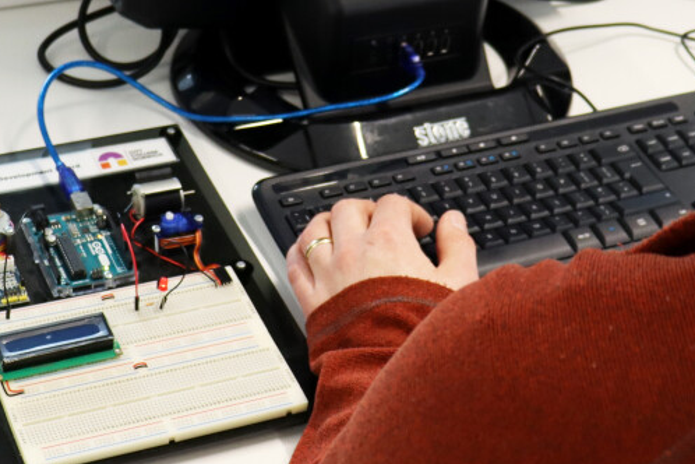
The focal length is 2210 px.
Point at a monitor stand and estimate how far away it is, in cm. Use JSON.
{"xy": [356, 130], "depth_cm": 162.5}
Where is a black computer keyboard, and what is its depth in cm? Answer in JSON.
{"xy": [584, 174], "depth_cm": 156.0}
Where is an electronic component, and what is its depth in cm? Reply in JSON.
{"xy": [52, 345], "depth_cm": 138.5}
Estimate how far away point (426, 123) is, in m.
1.640
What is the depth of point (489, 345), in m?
1.094
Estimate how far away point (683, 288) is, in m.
1.080
